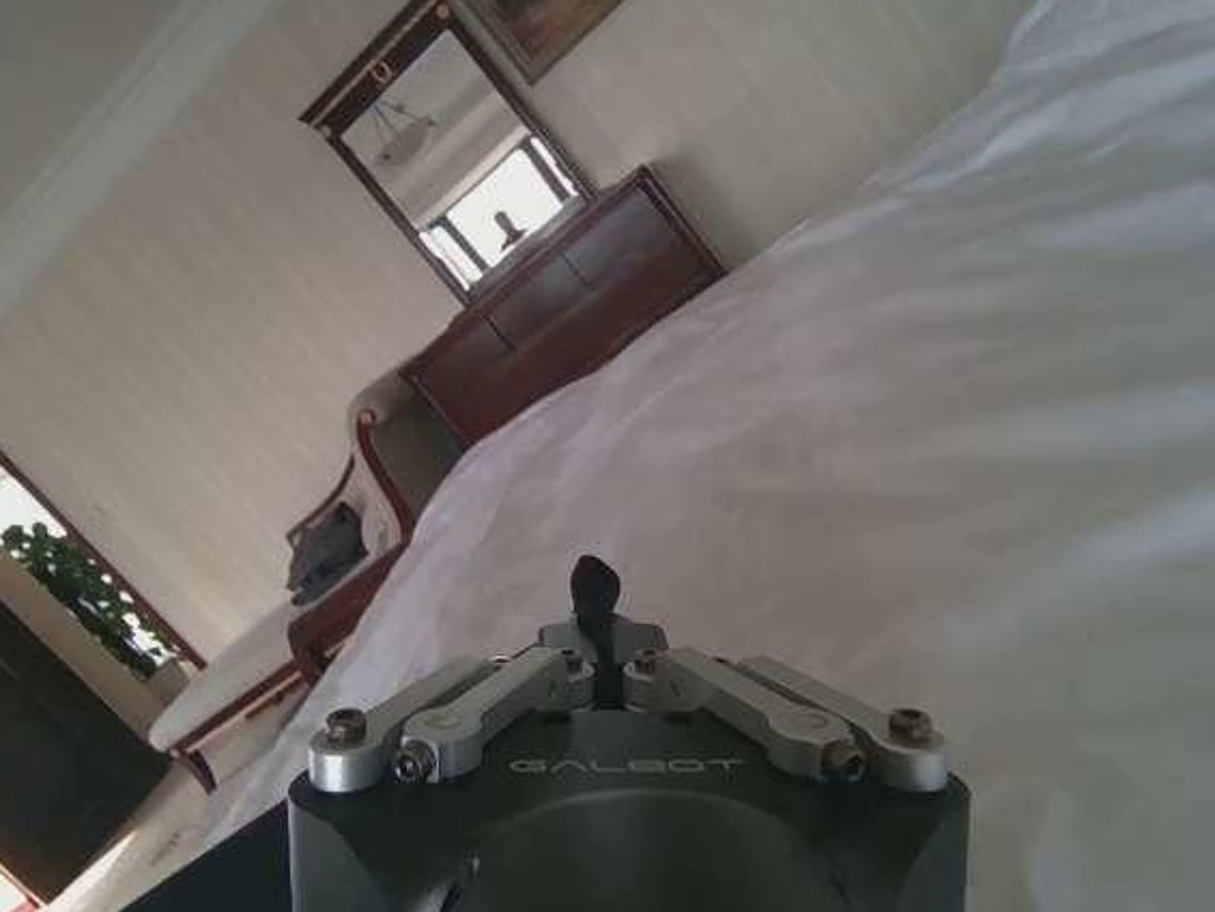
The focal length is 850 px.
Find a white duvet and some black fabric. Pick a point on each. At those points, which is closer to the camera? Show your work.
White duvet: at (932, 465), depth ≈ 42.8 cm
Black fabric: at (330, 551), depth ≈ 332.2 cm
Comparison: 42.8 < 332.2
Closer to the camera: white duvet
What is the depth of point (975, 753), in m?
0.28
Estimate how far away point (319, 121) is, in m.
3.25
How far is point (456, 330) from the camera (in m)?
3.05
